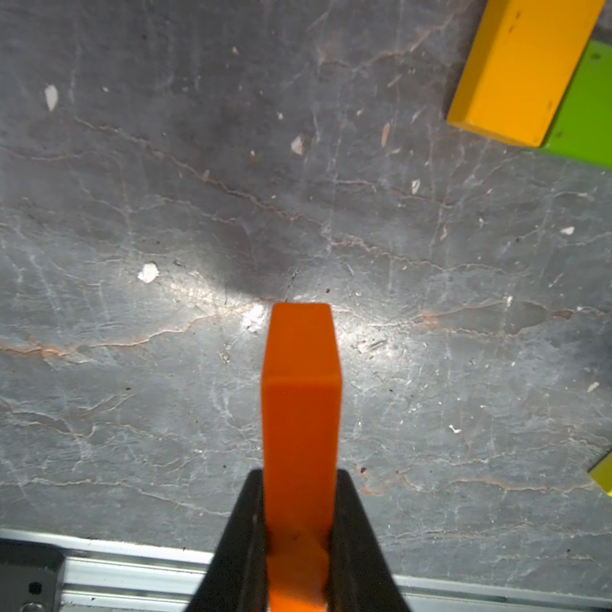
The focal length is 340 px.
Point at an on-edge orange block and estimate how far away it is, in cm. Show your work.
Position in the image: (532, 36)
Opposite edges: (473, 42), (570, 78)
Size in pixels = sqrt((570 - 473)**2 + (78 - 42)**2) = 103 px
True size ~ 3.1 cm
Distance = focal length * true size / size in pixels = 340 * 3.1 / 103 = 10.2 cm
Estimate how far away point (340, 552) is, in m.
0.068
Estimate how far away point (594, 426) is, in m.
0.189
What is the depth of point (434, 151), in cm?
12.5
